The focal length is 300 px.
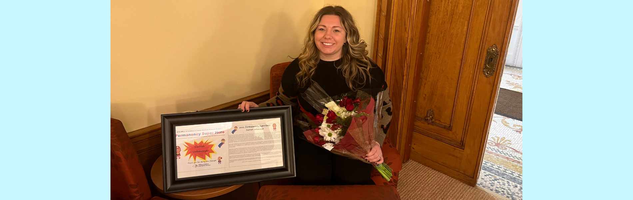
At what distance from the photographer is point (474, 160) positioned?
2324mm

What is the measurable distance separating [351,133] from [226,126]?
64 centimetres

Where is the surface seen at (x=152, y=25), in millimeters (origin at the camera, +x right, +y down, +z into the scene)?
(-827, -375, 1528)

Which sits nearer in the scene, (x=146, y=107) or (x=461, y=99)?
(x=146, y=107)

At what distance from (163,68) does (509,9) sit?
2.02 m

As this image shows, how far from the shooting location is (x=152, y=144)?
1.72 metres

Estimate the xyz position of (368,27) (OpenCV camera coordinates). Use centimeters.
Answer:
(40, -57, 236)

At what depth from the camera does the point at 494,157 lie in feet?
9.31

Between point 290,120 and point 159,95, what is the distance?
746 millimetres

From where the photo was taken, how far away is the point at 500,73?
196 cm

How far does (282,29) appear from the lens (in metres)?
2.24

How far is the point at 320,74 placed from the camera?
1865mm

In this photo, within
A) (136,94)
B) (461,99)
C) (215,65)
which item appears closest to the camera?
(136,94)

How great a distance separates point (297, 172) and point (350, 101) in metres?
0.52

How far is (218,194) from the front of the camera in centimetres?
146

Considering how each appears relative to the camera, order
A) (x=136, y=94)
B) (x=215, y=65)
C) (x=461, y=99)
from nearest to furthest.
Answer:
(x=136, y=94) → (x=215, y=65) → (x=461, y=99)

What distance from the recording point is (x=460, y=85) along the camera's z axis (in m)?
2.20

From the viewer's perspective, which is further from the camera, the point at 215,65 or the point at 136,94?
the point at 215,65

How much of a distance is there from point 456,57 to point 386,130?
825mm

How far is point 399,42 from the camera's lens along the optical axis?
7.20ft

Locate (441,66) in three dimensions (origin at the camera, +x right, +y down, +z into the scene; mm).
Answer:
(926, -248, 2244)

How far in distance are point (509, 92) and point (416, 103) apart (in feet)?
9.94

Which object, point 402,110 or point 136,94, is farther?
point 402,110
